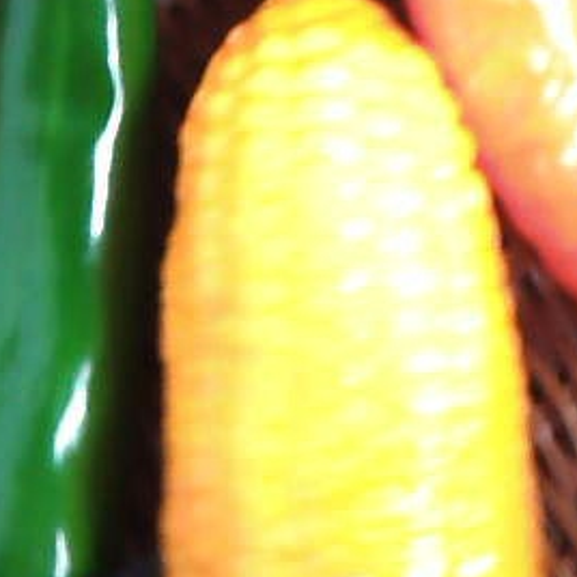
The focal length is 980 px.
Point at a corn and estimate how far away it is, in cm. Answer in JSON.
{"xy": [347, 468], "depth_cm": 10.3}
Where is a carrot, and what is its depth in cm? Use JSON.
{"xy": [539, 59], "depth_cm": 12.2}
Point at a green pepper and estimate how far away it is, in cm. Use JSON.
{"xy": [22, 315], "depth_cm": 12.4}
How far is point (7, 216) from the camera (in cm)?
12.6
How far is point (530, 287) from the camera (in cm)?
15.4
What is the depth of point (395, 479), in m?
0.10
